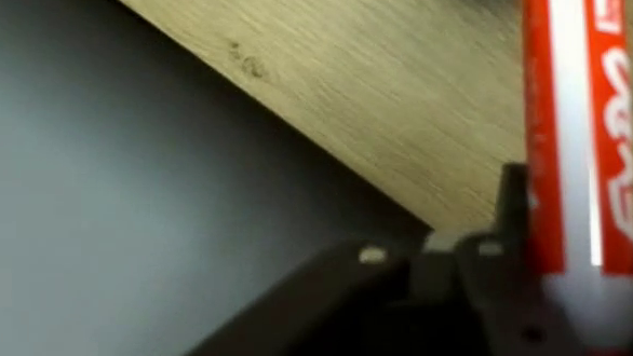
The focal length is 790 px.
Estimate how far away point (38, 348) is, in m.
0.61
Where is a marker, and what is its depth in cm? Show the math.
Pixel: (578, 107)
Edges: (525, 95), (628, 90)
Apparent size = √((628 - 525)² + (95 - 90)²) = 103 px
Actual size ≈ 1.7 cm
Distance from the camera = focal length · actual size / apparent size = 790 · 1.7 / 103 = 13.0 cm
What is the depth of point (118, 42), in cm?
110.4
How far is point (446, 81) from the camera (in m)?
0.40
